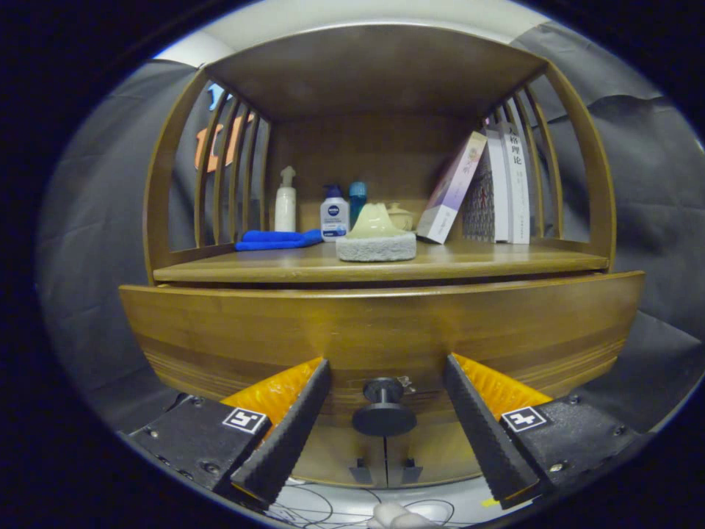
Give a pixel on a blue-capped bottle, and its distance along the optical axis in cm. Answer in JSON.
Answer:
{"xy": [334, 213], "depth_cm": 48.8}

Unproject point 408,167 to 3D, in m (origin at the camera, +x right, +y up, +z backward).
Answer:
(0.122, 0.260, -0.494)

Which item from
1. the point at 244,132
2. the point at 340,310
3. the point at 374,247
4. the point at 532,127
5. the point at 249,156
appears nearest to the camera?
the point at 340,310

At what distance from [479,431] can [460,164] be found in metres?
0.397

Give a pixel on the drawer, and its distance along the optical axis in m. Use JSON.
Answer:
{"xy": [382, 330], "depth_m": 0.145}

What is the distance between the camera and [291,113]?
0.452 m

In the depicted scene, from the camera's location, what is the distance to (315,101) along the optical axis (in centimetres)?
40.5

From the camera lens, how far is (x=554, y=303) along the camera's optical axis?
0.128 m

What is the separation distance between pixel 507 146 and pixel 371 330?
0.415m

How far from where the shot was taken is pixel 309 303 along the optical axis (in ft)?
0.481

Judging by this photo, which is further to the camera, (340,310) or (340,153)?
(340,153)

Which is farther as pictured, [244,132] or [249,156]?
[249,156]

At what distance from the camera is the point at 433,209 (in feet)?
1.292

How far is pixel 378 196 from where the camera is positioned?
1.693 feet

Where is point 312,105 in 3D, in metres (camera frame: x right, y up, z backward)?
(-0.114, 0.421, -0.421)

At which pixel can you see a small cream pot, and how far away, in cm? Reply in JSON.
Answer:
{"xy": [400, 217], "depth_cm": 43.5}

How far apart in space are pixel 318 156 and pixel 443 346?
534 mm

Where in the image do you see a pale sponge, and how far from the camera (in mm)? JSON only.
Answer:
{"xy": [376, 239], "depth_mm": 197}

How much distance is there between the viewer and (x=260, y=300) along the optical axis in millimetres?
150

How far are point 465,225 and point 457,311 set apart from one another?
41.3 cm

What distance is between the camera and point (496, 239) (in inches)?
13.48

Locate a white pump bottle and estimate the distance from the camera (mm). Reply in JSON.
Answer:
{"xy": [286, 202], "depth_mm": 486}

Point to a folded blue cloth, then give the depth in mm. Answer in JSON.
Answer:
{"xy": [275, 239], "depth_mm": 406}
